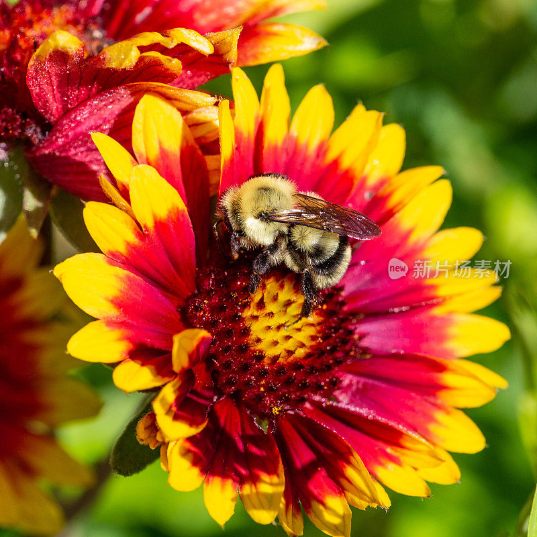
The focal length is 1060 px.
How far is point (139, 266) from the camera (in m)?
0.106
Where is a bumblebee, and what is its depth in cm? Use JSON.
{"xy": [291, 231], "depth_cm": 11.7}
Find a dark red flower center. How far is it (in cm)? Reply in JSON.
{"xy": [270, 337], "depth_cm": 11.7}
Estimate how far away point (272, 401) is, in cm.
11.5
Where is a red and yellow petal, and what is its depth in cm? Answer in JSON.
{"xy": [111, 295], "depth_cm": 10.1}
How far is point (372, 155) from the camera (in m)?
0.122
